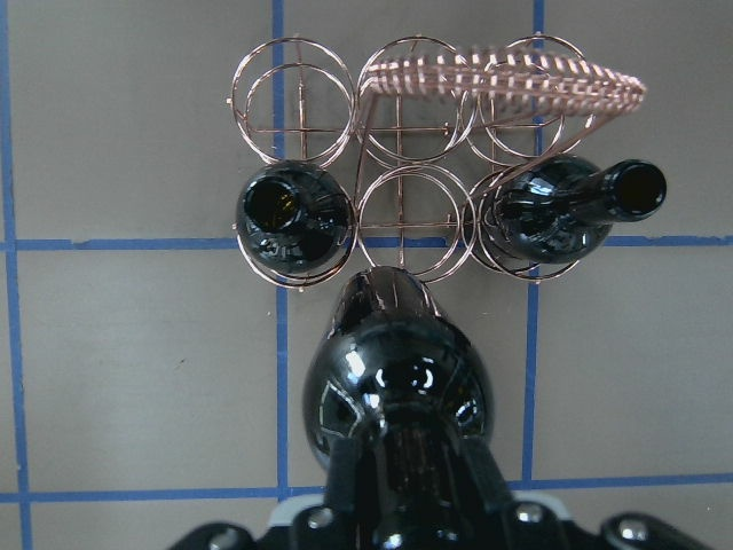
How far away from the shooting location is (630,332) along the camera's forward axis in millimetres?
511

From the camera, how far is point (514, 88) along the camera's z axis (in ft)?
0.555

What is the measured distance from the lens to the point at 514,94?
0.170 metres

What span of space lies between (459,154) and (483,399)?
0.340 meters

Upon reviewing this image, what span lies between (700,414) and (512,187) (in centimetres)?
35.2

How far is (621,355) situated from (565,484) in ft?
0.454

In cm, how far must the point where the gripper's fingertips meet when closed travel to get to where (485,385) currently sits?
4.6

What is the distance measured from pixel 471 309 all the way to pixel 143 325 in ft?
1.003

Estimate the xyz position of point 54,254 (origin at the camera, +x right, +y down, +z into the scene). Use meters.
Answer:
(-0.291, -0.015, 0.480)

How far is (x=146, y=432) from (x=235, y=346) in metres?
0.118

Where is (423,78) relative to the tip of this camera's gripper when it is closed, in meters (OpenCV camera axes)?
(0.005, -0.122, 0.010)

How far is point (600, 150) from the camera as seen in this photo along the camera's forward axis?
49.5 cm

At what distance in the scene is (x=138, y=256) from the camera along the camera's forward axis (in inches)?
19.05

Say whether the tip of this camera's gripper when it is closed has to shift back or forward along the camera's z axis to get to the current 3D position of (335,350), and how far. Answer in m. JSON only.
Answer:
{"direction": "forward", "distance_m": 0.029}

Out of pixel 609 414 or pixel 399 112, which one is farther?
pixel 609 414

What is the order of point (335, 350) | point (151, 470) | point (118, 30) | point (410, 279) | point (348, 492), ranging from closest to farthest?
1. point (348, 492)
2. point (335, 350)
3. point (410, 279)
4. point (118, 30)
5. point (151, 470)

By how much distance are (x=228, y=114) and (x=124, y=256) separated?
0.161 m

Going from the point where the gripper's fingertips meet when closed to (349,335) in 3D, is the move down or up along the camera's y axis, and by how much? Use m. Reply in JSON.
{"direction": "up", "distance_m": 0.037}

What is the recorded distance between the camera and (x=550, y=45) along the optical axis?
485mm

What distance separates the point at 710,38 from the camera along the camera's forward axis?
49.0 cm

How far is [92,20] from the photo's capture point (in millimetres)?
464

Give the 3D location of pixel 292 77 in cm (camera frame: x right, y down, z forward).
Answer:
(-7.3, -17.5, 47.6)

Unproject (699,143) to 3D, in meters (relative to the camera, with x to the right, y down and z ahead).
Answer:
(0.308, -0.121, 0.499)

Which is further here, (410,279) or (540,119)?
(540,119)

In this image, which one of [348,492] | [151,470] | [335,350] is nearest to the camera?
[348,492]

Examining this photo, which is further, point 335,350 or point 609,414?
point 609,414

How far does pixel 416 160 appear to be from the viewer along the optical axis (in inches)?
19.15
